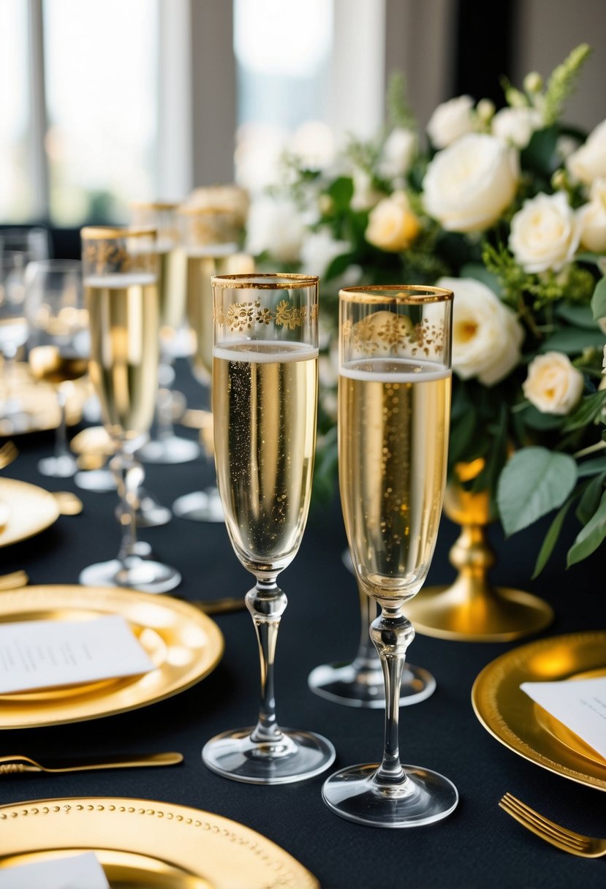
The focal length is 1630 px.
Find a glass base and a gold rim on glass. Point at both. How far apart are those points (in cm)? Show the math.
Glass base: pixel (389, 800), depth ~ 73.8 cm
Gold rim on glass: pixel (398, 293), depth ~ 73.1 cm
Gap across the image ~ 22.9 cm
Depth gap = 73.8 - 73.1 = 0.7 cm
Total distance = sqrt(gap across the image**2 + depth gap**2) = sqrt(22.9**2 + 0.7**2) = 22.9 cm
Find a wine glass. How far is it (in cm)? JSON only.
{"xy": [394, 511], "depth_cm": 72.6}
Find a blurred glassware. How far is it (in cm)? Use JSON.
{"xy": [125, 381], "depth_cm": 106.7}
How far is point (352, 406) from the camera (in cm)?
72.6
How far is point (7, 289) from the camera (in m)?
1.389
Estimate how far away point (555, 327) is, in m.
0.955
